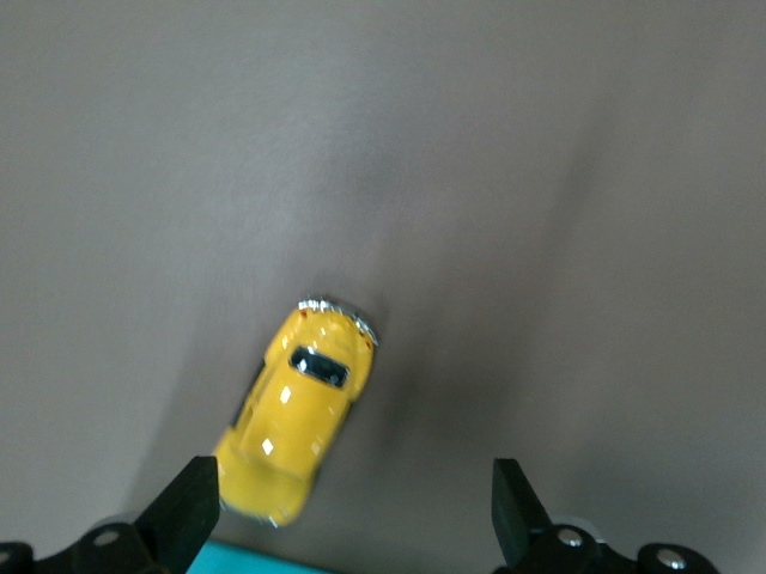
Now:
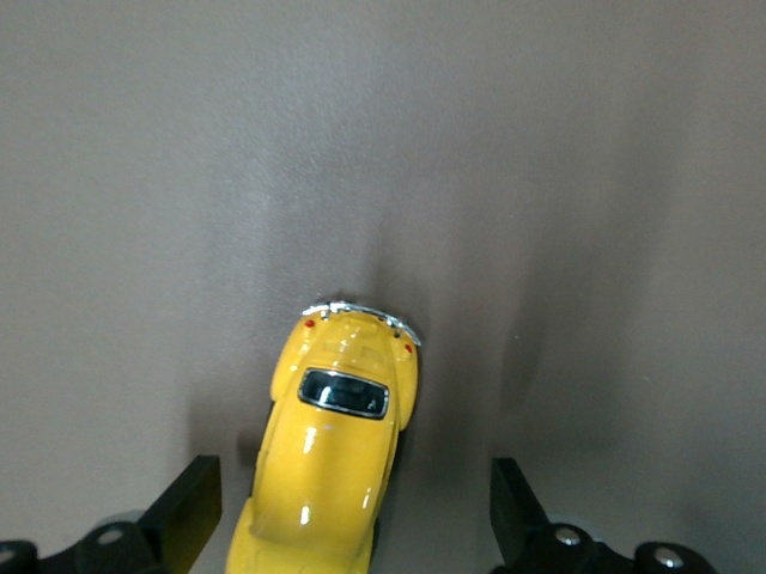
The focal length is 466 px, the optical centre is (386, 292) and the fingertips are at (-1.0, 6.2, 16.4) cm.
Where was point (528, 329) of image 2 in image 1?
[457, 343]
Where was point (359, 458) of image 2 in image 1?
[320, 415]
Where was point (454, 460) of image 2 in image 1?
[384, 431]
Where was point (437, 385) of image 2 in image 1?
[384, 373]
